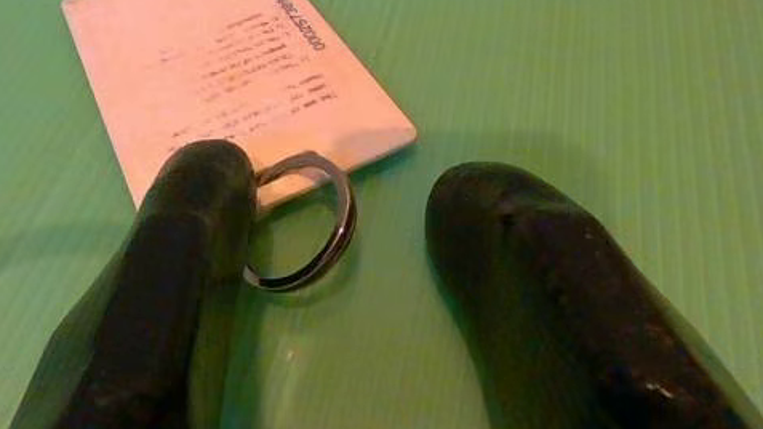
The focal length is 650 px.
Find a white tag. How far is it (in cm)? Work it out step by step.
Pixel: (227, 60)
Edge pixels: (105, 122), (337, 37)
Span in pixels = sqrt((337 - 105)^2 + (122 - 37)^2) = 247 px
True span: about 5.1 cm
Distance from the camera = focal length * true span / span in pixels = 650 * 5.1 / 247 = 13.4 cm
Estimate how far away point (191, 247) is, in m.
0.072
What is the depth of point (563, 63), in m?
0.137
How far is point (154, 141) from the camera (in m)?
0.127
